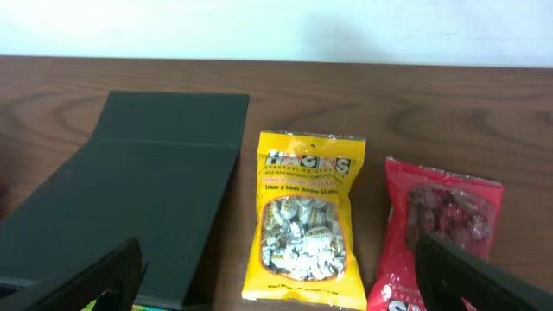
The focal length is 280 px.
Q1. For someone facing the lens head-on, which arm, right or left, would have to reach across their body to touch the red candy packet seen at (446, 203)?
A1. right

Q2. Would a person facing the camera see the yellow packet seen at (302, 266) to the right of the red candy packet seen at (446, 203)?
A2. yes

